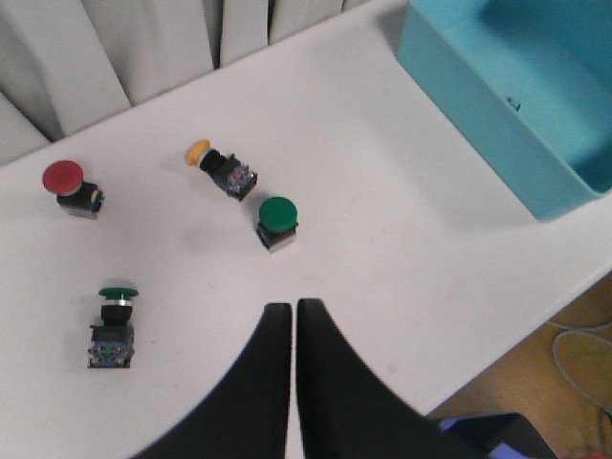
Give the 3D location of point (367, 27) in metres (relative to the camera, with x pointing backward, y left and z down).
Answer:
(-0.675, -0.088, -0.259)

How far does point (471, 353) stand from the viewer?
502mm

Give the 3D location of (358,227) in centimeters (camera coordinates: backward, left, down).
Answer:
(-55.1, -6.1, 2.2)

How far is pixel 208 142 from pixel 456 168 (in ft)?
1.007

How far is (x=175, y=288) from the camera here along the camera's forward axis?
1.671 feet

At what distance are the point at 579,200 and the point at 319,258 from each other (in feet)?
0.921

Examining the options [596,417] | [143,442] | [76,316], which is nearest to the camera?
[143,442]

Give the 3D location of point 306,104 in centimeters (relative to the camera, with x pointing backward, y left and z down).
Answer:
(-61.5, 0.0, -13.6)

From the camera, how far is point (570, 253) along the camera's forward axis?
1.822ft

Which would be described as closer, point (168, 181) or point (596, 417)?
point (168, 181)

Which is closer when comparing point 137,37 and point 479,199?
point 137,37

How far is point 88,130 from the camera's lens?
1.890 ft

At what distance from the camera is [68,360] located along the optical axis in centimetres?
47.2

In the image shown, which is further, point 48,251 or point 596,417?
point 596,417

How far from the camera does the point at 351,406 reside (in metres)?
0.070

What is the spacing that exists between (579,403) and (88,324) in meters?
1.321

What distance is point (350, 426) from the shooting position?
65 millimetres

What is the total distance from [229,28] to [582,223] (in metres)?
0.486

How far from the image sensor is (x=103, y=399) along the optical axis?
0.457 m

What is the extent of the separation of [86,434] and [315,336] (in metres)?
0.447

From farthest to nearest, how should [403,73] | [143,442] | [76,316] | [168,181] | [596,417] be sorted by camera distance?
[596,417]
[403,73]
[168,181]
[76,316]
[143,442]

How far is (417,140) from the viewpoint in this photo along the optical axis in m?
0.605

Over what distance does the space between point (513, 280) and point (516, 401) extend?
0.920 metres
